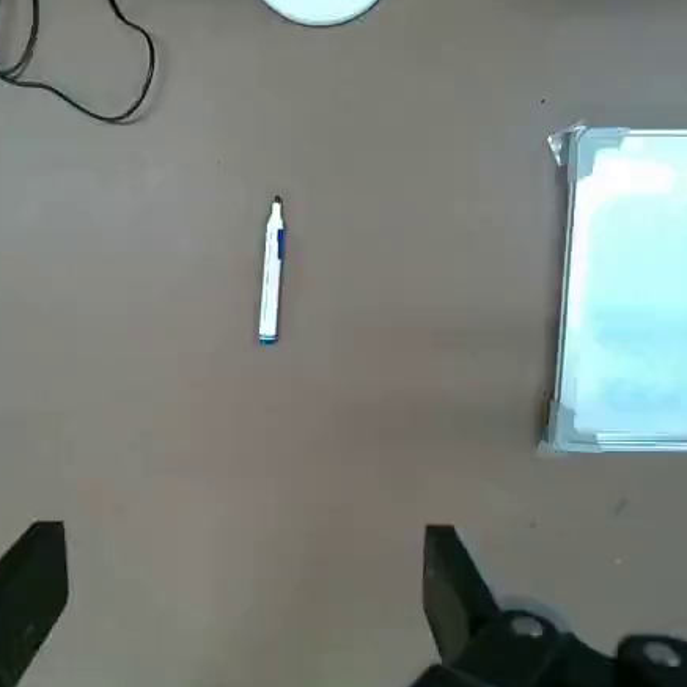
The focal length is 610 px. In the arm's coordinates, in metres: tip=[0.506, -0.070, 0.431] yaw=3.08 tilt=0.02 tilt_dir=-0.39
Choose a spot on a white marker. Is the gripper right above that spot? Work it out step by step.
White marker: at (275, 225)
Going straight down, the gripper lands at: (289, 335)
Gap right in the image ≈ -0.011 m
Gap up in the image ≈ 0.102 m
Image right, in the arm's axes = (cos(yaw), sin(yaw)) = (cos(3.08), sin(3.08)) = (-0.998, 0.062)
Image up, in the arm's axes = (-sin(yaw), cos(yaw)) = (-0.062, -0.998)
Move = gap right × image right + gap up × image up = -0.011 × (-0.998, 0.062) + 0.102 × (-0.062, -0.998) = (0.005, -0.102) m
Goal = tip + move = (0.506, -0.070) + (0.005, -0.102) = (0.511, -0.172) m
Distance to move = √(0.005² + (-0.102)²) = 0.102 m
Lined up (within 0.02 m)? 0.102 ≥ 0.02, so no
